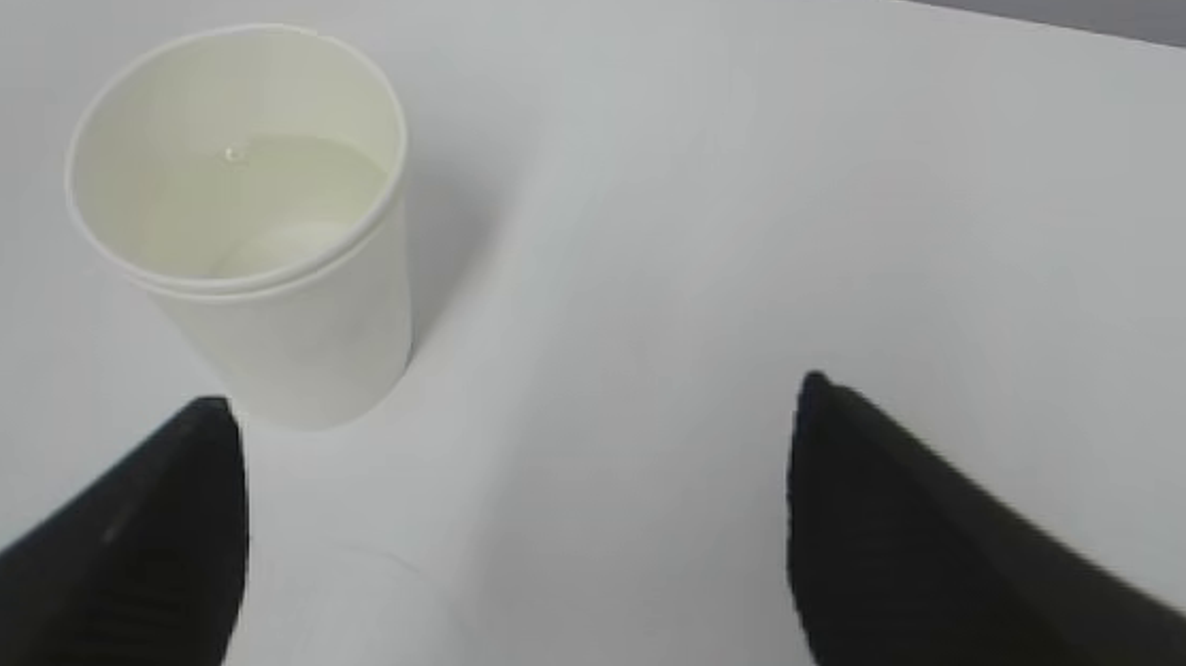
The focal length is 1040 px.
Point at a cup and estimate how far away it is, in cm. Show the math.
Pixel: (235, 167)
Edge pixels: (143, 55), (409, 348)
Apparent size = √((409 − 143)² + (348 − 55)²) = 396 px
Real size ≈ 9.9 cm
Distance from the camera = focal length × real size ÷ apparent size = 1040 × 9.9 ÷ 396 = 26.0 cm
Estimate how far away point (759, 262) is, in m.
0.310
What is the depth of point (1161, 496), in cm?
26.2
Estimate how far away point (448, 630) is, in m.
0.250
